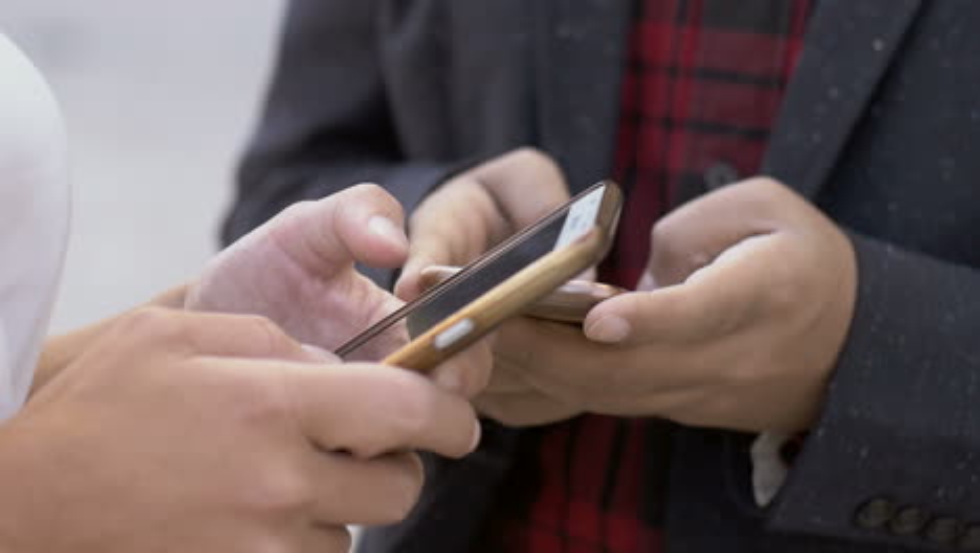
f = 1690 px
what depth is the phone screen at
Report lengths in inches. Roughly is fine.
19 inches
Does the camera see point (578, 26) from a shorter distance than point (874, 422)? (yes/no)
no
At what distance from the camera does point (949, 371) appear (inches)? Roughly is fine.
22 inches
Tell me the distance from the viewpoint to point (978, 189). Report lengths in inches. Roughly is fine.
23 inches
